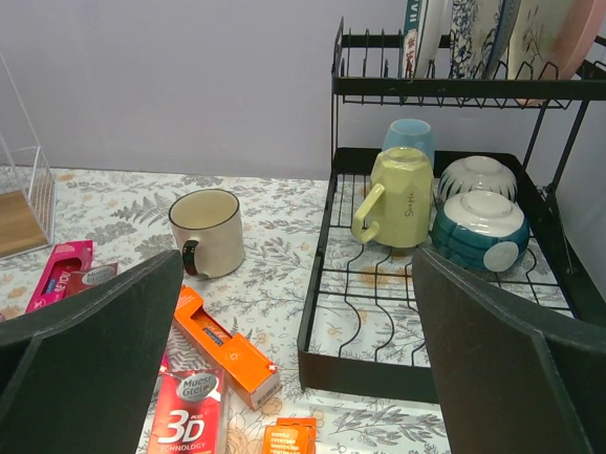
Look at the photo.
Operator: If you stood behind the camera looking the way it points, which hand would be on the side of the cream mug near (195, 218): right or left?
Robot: left
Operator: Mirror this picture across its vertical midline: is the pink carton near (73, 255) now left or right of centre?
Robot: right
